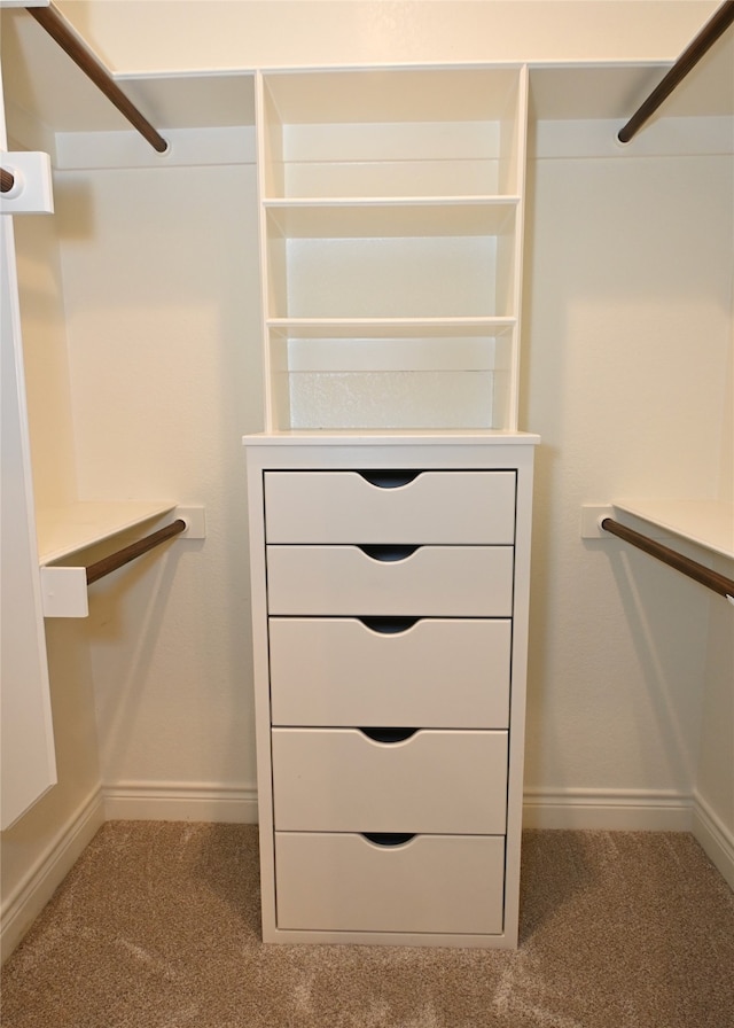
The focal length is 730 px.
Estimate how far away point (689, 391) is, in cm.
193.4
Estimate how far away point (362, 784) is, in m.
1.65
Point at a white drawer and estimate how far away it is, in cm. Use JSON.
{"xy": [389, 508], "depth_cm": 157.2}
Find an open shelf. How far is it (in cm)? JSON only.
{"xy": [390, 248], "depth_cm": 191.7}
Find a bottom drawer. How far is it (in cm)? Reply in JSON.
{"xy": [390, 882], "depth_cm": 167.3}
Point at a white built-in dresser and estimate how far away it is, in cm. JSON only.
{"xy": [390, 507], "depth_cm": 157.2}
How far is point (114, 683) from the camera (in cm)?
209.5
